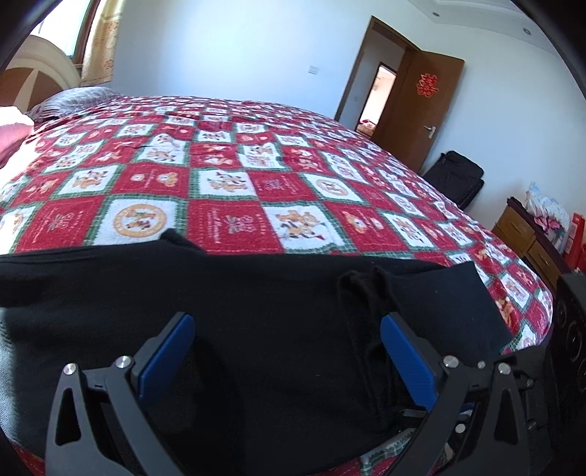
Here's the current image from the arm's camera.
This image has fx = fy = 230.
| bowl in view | No. |
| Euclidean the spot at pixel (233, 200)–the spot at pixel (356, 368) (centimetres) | 21.3 |
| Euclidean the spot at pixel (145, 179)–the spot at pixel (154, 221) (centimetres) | 9.2 |
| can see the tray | No. |
